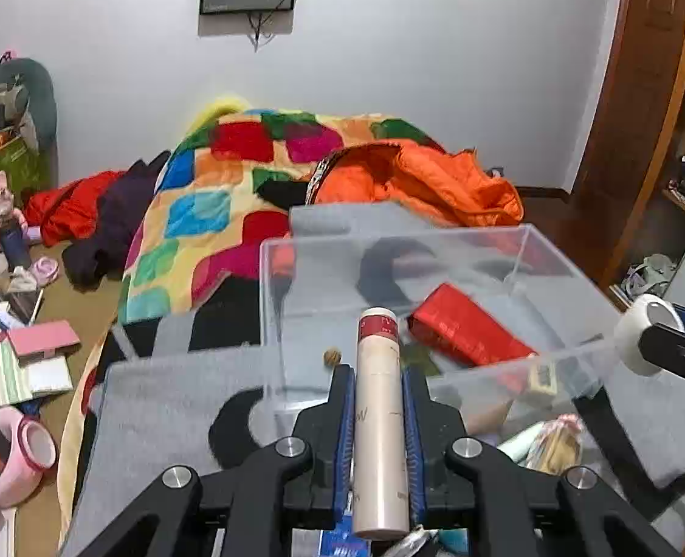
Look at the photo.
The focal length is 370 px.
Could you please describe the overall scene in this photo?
The photo shows a cluttered bedroom with a bed covered in bedding, clothes and a clear plastic container. A black gripper in the foreground holds a pale cylindrical object with a dark red end. Assorted items lie to the left of the bed, and there is brown woodwork on the right.
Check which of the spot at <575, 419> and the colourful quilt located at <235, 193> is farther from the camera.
the colourful quilt located at <235, 193>
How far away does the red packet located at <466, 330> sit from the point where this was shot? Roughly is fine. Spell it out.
twenty-nine centimetres
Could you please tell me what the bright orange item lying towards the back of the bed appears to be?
A puffy orange piece of clothing, probably a jacket.
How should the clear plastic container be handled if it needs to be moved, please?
Please hold it firmly by opposite sides and keep it level so that nothing inside tips out.
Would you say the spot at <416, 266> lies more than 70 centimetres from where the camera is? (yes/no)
no
